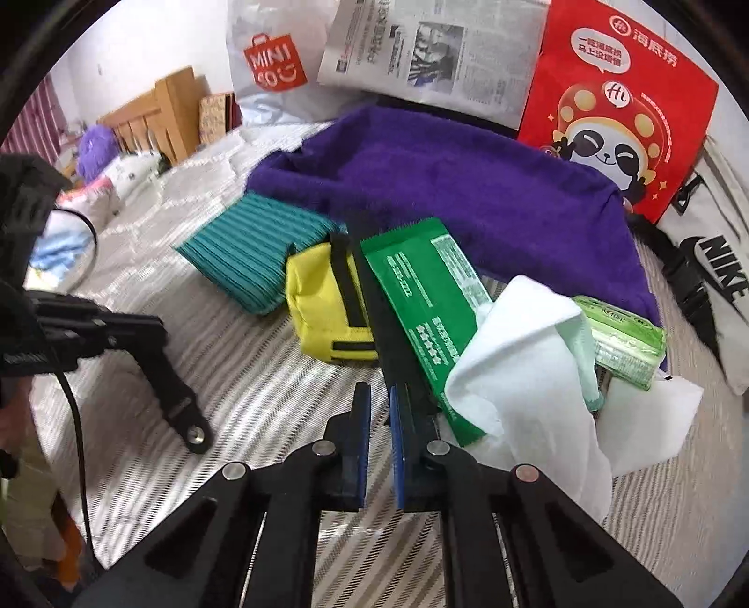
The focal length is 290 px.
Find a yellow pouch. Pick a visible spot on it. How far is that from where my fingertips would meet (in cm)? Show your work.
Where the fingertips would meet: pixel (382, 397), depth ≈ 12.9 cm
Yellow pouch: pixel (328, 309), depth ≈ 14.6 cm
Ahead = object depth - fingertip depth = 14.6 - 12.9 = 1.7 cm
Right of the fingertips ≈ -2.8 cm
Down from the fingertips ≈ -4.1 cm
Total distance = sqrt(ahead^2 + right^2 + down^2) = sqrt(1.7^2 + (-2.8)^2 + (-4.1)^2) = 5.2 cm
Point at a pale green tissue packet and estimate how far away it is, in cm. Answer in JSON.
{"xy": [623, 342], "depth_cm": 10.8}
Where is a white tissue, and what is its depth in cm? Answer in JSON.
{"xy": [529, 356], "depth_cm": 9.4}
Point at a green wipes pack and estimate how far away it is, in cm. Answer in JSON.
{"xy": [422, 300], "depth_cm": 15.6}
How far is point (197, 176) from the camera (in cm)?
29.0
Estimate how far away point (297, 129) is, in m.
0.352
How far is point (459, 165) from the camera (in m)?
0.278
